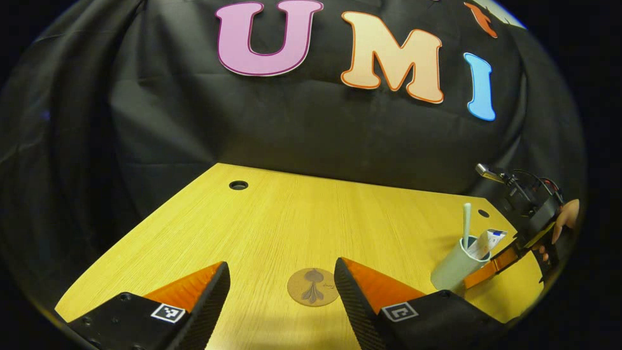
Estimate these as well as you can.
Please report the distance between the lens and the spot at (337, 62). A rough figure will do.
Answer: About 48 cm.
In three-dimensional space, how far apart are the spot at (263, 174) and the spot at (113, 174)? A rough figure will do.
Answer: ~61 cm
Work out how much farther the spot at (263, 174) lies from the camera than the spot at (278, 212) does. A rough figure will do.
Answer: That's about 18 cm.
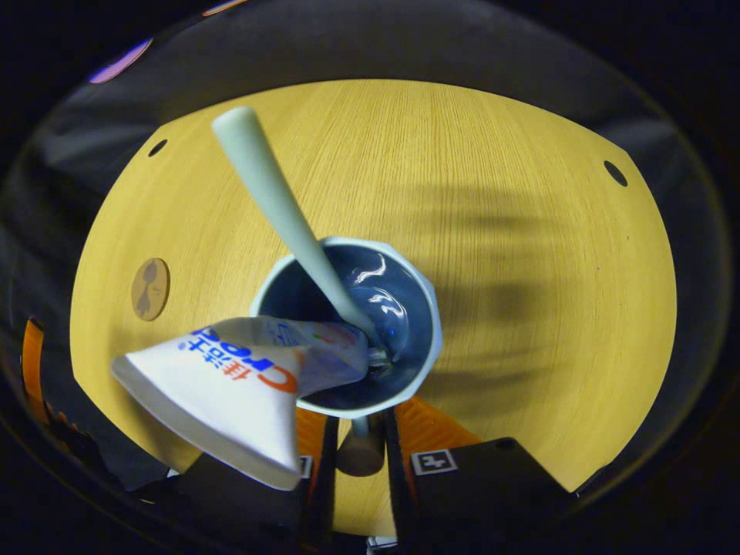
Please report the distance between the lens and the spot at (506, 200). A rough figure will do.
Answer: About 21 cm.
In three-dimensional space, how far apart are the spot at (460, 239) and the spot at (471, 177)? A rough figure will do.
Answer: ~8 cm
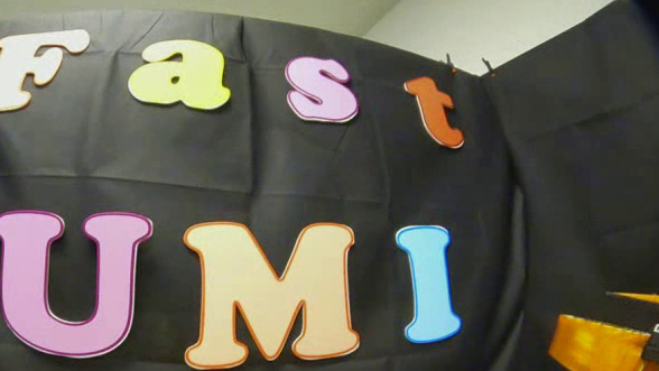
Please report the distance between the lens and the spot at (419, 147). A rough figure will do.
Answer: About 94 cm.
In three-dimensional space, how far apart are the spot at (189, 30) and the spot at (193, 189)? A rough figure will do.
Answer: ~63 cm
